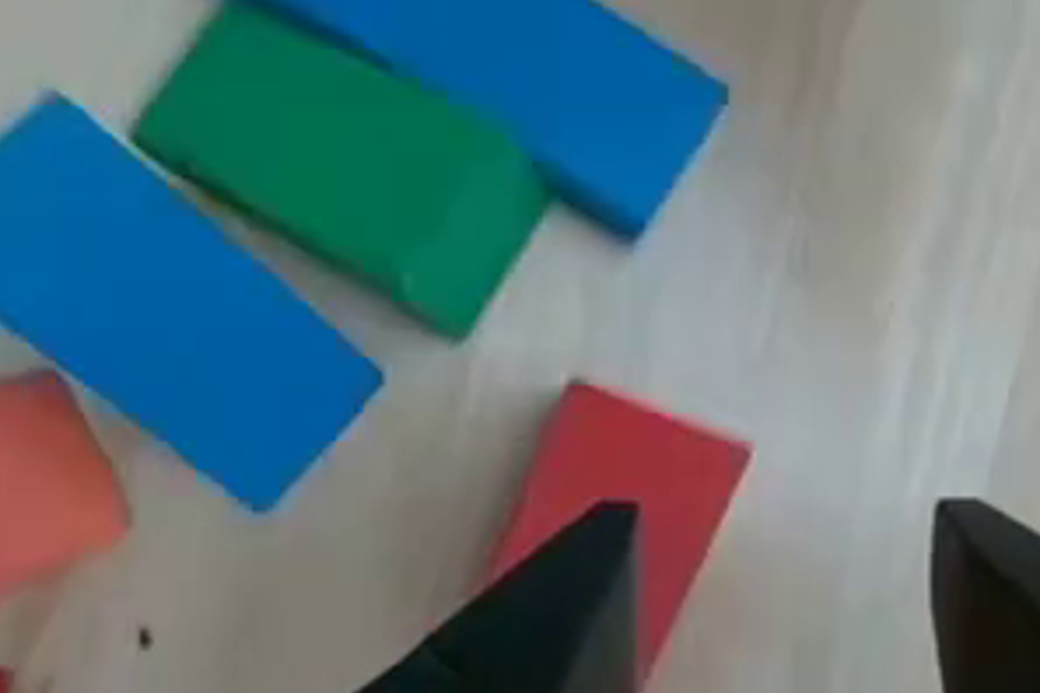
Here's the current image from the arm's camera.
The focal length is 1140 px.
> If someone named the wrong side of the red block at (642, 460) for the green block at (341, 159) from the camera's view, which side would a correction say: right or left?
left
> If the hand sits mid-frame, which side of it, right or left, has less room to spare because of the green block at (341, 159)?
left
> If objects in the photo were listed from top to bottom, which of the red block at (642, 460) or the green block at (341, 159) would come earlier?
the green block
